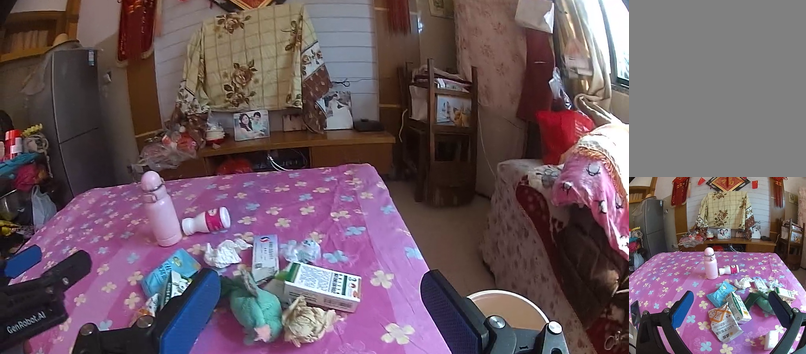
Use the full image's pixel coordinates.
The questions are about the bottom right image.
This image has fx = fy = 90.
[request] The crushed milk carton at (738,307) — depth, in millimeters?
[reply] That's 250mm.
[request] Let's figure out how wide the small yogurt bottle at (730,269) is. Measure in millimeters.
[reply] About 49mm, judging by the image.
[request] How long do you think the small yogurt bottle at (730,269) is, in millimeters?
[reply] I'd guess 114mm.
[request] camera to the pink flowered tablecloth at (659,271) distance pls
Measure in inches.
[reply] That's 20.6in.
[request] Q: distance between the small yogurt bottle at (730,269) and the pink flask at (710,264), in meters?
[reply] I'd say 0.116m.
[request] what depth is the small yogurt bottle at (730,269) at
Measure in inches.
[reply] 19.0in or so.
